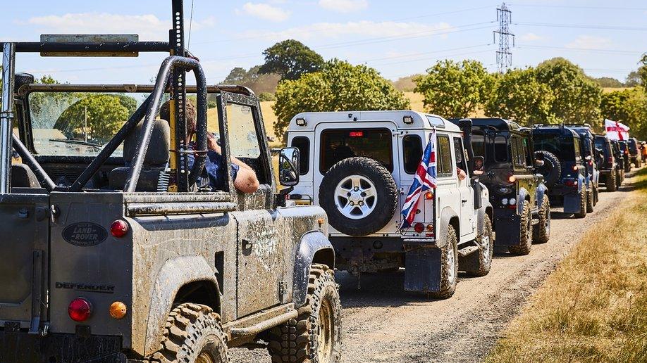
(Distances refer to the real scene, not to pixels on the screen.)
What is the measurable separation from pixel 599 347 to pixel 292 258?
9.73ft

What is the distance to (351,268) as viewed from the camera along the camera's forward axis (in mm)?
10844

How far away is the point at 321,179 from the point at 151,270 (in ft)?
22.9

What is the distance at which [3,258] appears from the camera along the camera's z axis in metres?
4.10

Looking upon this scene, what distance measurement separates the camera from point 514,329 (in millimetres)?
8582

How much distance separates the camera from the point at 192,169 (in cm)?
497

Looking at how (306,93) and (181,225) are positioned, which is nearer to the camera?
(181,225)

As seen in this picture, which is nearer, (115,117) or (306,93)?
(115,117)

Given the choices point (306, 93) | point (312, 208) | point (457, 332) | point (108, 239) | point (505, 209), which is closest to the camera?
point (108, 239)

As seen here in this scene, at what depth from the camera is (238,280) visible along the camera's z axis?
17.1 feet

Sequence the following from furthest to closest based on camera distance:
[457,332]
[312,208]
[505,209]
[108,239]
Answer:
[505,209]
[457,332]
[312,208]
[108,239]

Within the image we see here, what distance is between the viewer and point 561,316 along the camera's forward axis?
28.4 ft

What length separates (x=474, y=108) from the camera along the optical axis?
66.5 m

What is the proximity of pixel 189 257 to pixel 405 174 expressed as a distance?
6286 mm

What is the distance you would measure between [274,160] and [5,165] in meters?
33.9

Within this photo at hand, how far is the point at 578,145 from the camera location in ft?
78.2

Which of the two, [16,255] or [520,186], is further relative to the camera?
[520,186]

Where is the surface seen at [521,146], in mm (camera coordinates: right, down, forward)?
(3663, -646, 16556)

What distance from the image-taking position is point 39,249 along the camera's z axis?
13.3 ft

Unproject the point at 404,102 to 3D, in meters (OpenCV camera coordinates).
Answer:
(6.82, -6.70, 75.52)

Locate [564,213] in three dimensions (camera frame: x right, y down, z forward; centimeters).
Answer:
(669, 89, 2484)

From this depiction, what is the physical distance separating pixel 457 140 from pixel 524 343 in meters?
4.80

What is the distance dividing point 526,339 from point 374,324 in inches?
75.1
